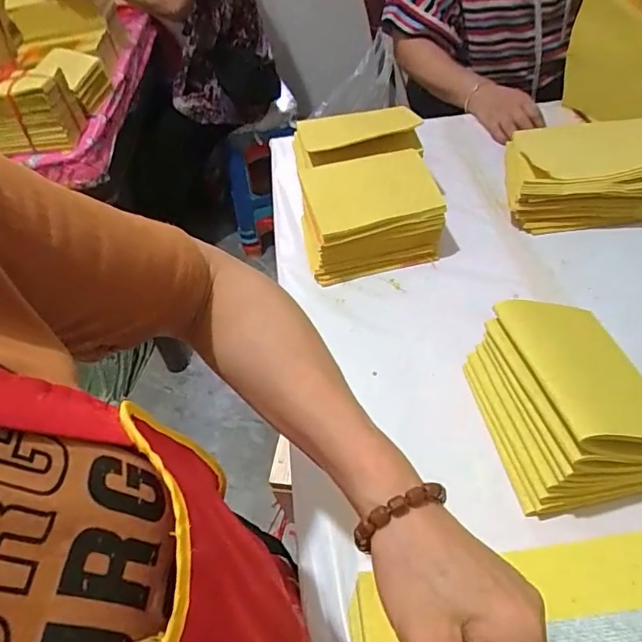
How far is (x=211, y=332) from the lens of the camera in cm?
31.6

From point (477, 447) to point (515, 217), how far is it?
0.328 meters

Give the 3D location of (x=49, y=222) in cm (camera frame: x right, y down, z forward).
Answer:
(-12.0, -4.4, 22.9)

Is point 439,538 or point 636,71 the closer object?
point 439,538

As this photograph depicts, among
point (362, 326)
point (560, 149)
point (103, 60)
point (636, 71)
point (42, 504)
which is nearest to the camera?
point (42, 504)

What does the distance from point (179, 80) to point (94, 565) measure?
1875mm

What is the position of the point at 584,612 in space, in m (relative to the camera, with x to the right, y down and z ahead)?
(0.140, 0.156, 0.265)

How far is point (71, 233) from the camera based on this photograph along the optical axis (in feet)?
0.783

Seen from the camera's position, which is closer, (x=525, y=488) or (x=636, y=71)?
(x=525, y=488)

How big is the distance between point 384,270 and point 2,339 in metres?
0.494

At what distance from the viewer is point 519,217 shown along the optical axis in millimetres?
670

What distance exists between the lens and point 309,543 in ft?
1.416

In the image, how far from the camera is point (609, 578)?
272mm

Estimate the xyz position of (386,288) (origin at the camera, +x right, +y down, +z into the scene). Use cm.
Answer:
(8.3, -4.1, 63.3)

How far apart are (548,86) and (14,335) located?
112.9 centimetres

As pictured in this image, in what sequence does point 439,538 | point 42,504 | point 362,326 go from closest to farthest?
1. point 42,504
2. point 439,538
3. point 362,326

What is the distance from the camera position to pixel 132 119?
180.3cm

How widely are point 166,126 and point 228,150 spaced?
23.0 cm

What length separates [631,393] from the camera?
395 millimetres

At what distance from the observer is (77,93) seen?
1.215 metres

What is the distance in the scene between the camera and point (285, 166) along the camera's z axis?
3.051 feet

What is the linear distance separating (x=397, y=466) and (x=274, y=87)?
5.569 ft

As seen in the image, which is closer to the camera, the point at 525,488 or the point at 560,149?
the point at 525,488
